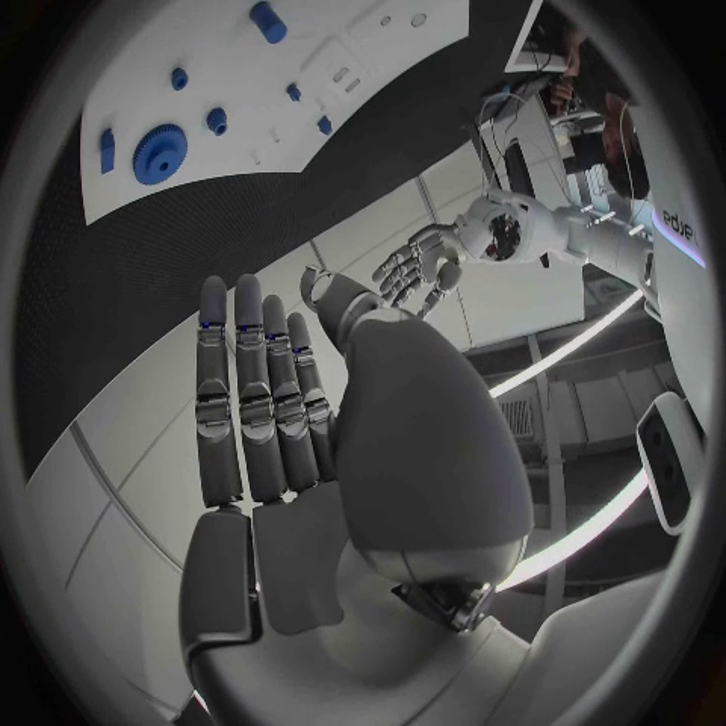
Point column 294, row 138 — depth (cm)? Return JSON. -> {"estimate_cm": 25.3}
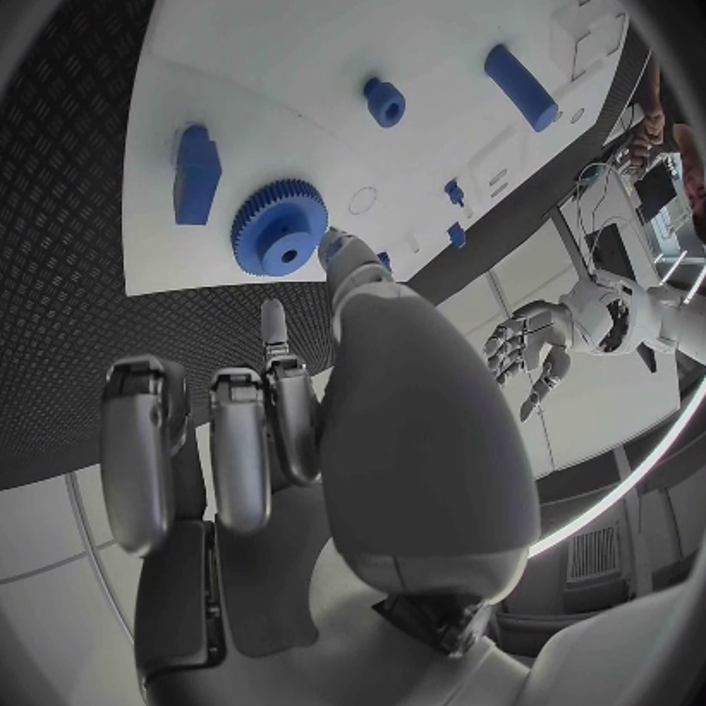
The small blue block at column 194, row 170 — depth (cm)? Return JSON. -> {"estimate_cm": 5.4}
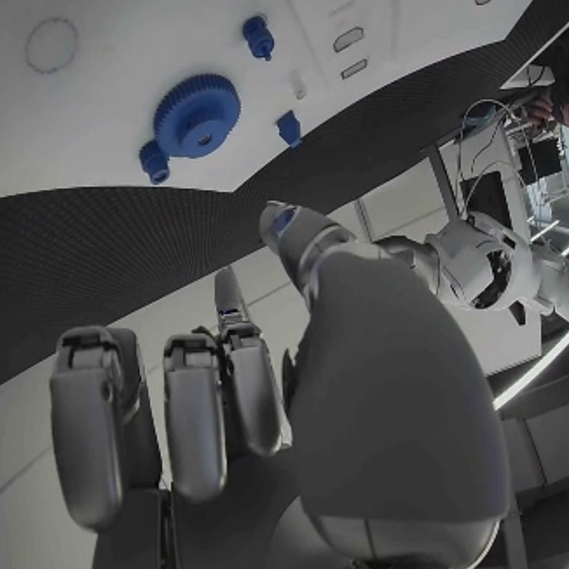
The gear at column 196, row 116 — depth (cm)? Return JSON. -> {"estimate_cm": 13.9}
